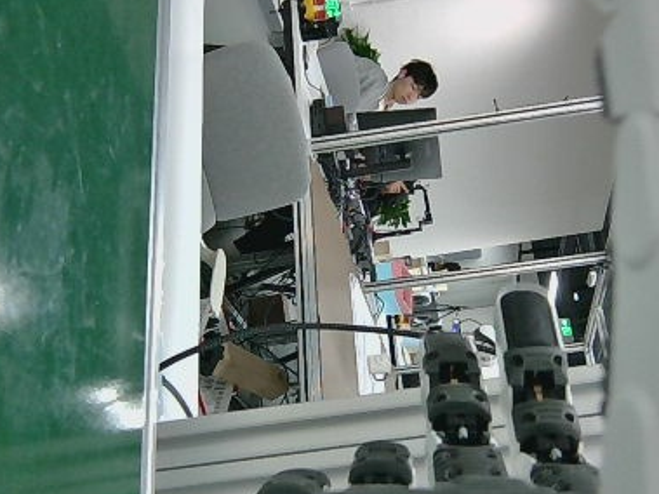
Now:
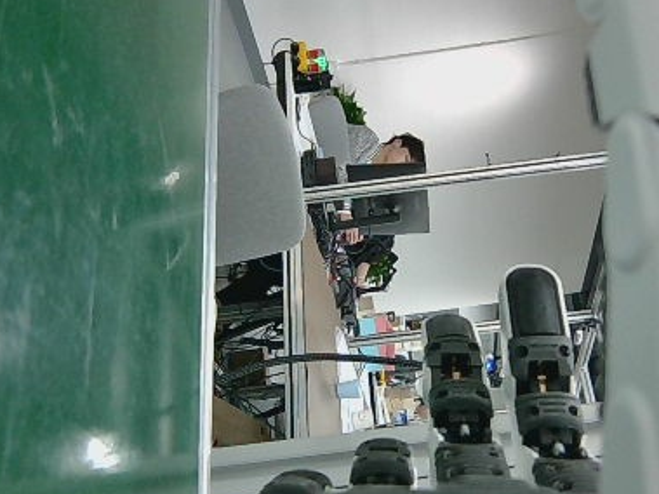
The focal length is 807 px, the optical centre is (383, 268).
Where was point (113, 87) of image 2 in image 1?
[44, 121]
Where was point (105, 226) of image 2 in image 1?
[35, 252]
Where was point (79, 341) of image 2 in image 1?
[7, 359]
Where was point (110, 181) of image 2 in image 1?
[40, 209]
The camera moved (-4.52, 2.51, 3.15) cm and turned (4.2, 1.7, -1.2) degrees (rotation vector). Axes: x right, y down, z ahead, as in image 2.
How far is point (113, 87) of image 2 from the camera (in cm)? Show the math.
Match in image 1: (44, 121)
Lens distortion: small
Corrected for the turn = (44, 121) rotated by (-4.2, -1.7, 1.2) degrees = (22, 173)
Parallax in x = 22 - 113 = -91 px
Pixels from centre = 22 - 383 = -361 px
Depth = (focal length * move right - pixels from centre * move ahead) / parallax = (807 * (-4.52) - (-361) * 3.15) / (-91) = (-3647.64 - (-1137.15)) / (-91) = -2510.49 / (-91) = 27.6 cm
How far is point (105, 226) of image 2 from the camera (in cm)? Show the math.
Match in image 1: (35, 252)
Lens distortion: small
Corrected for the turn = (35, 252) rotated by (-4.2, -1.7, 1.2) degrees = (6, 304)
Parallax in x = 6 - 105 = -99 px
Pixels from centre = 6 - 383 = -377 px
Depth = (focal length * move right - pixels from centre * move ahead) / parallax = (807 * (-4.52) - (-377) * 3.15) / (-99) = (-3647.64 - (-1187.55)) / (-99) = -2460.09 / (-99) = 24.8 cm
